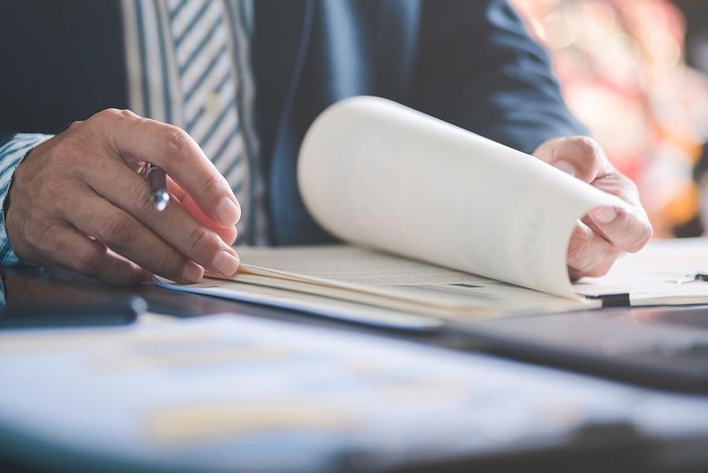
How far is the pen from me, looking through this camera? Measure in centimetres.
70.5 cm.
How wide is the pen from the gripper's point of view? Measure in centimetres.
1.0 cm.
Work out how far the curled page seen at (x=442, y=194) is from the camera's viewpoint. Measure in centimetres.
75.4 cm.
